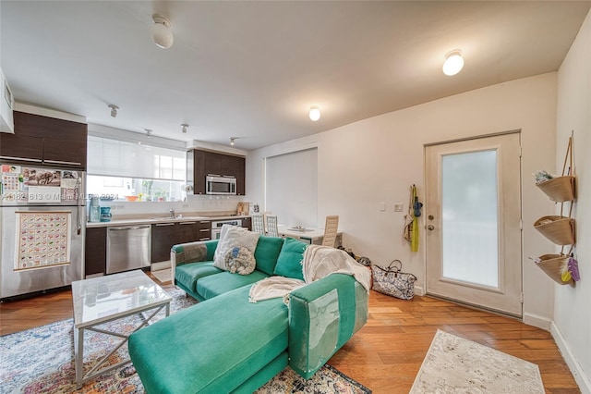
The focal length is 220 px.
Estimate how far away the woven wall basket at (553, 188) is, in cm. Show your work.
Opposite edges: (536, 185), (574, 185)
Physical span: about 30.6 cm
Span in pixels = 574 - 536 = 38 px
Depth = focal length * physical span / span in pixels = 220 * 30.6 / 38 = 177.2 cm
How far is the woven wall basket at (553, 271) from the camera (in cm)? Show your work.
Opposite edges: (535, 259), (574, 284)
Physical span: about 37.4 cm
Span in pixels = sqrt((574 - 535)^2 + (284 - 259)^2) = 46 px
Depth = focal length * physical span / span in pixels = 220 * 37.4 / 46 = 178.9 cm
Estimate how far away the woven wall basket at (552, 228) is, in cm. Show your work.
Opposite edges: (533, 227), (575, 227)
Physical span: about 33.4 cm
Span in pixels = 575 - 533 = 42 px
Depth = focal length * physical span / span in pixels = 220 * 33.4 / 42 = 175.0 cm
